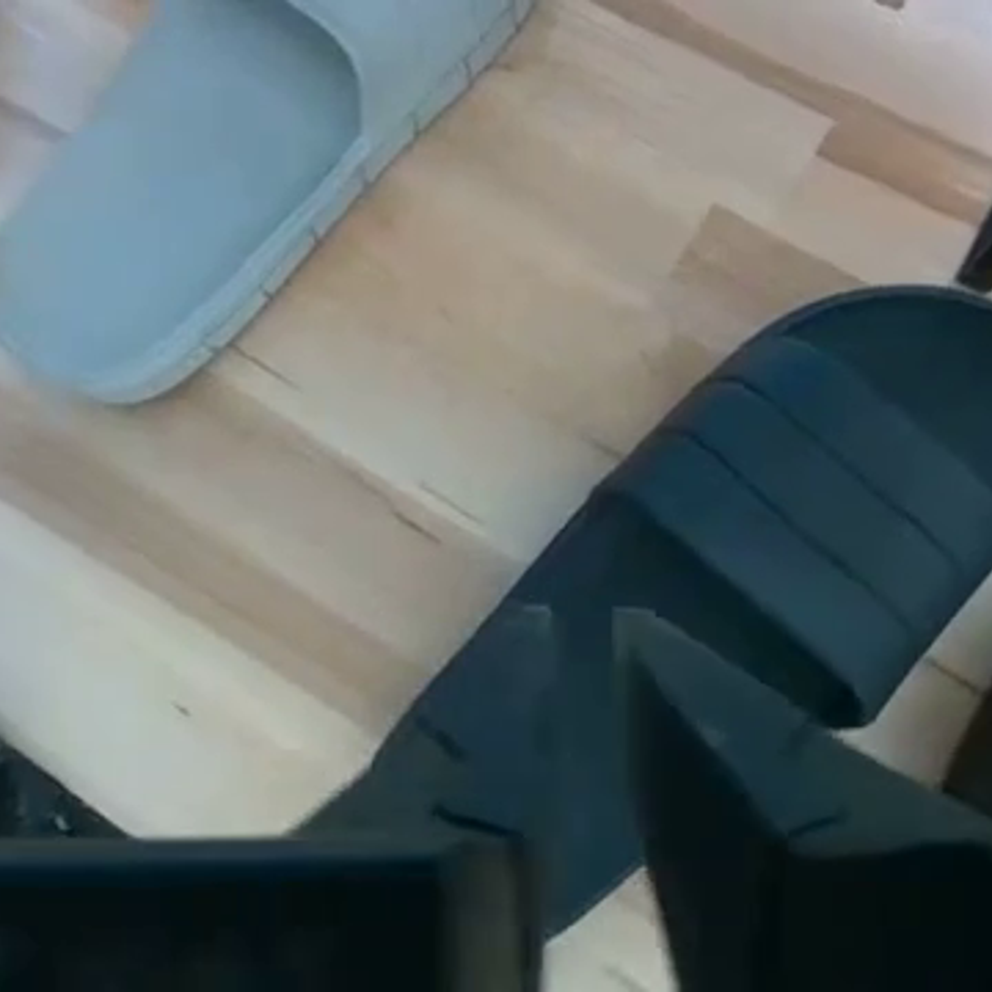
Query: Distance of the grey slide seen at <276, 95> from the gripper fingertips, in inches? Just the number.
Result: 10.0
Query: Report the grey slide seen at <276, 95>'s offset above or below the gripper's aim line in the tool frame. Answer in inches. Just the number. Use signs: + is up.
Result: 3.0
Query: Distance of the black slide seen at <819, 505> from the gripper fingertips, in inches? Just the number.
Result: 5.2
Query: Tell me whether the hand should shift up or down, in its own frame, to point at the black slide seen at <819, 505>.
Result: down
